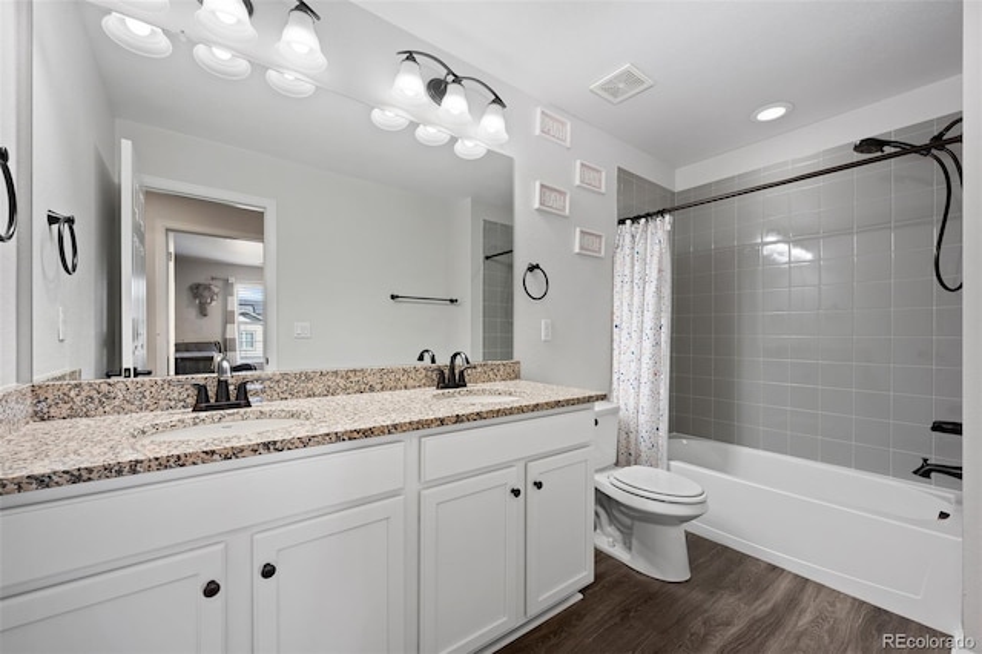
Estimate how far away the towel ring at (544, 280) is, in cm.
220.3
